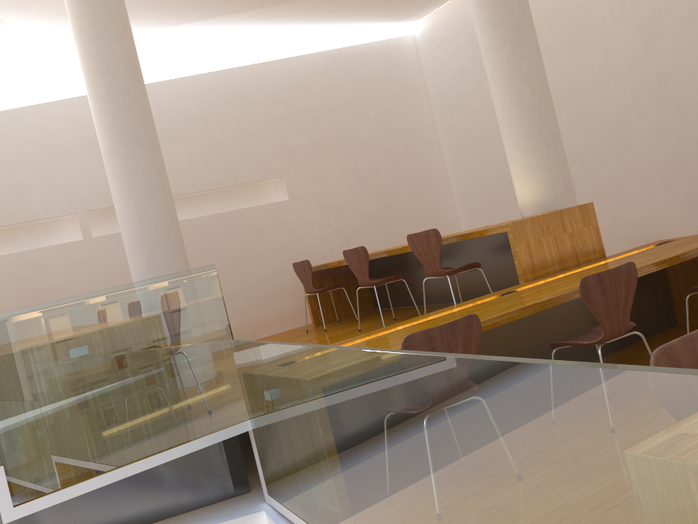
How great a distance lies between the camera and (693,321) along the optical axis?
479 centimetres

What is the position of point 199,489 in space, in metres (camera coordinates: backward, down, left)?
(-3.46, 1.13, 0.74)

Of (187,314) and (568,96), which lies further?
(568,96)

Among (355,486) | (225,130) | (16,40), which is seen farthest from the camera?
(225,130)

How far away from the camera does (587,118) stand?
6.74 metres

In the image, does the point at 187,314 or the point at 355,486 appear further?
the point at 187,314

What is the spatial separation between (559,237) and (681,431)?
361 cm

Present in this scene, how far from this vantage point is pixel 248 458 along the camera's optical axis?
4111 mm

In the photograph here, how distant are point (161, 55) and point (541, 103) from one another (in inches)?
162

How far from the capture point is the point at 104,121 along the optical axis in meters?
5.01

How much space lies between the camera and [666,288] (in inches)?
192

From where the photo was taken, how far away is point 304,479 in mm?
2788

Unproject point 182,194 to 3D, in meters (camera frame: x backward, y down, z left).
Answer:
(-7.09, -0.69, 1.70)

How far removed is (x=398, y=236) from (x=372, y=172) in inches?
32.4

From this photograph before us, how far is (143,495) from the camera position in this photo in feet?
10.8

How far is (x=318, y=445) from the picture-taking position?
8.33 feet

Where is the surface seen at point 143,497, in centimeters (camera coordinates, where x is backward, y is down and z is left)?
(-331, 112, 97)

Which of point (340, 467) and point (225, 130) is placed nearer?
point (340, 467)

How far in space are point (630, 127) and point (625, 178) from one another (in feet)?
1.57

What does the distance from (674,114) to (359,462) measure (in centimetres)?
503

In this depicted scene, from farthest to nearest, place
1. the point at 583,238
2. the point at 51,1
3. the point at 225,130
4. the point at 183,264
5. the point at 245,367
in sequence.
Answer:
the point at 225,130 > the point at 51,1 > the point at 183,264 > the point at 583,238 > the point at 245,367

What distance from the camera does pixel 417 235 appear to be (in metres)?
4.80

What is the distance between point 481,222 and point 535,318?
423cm
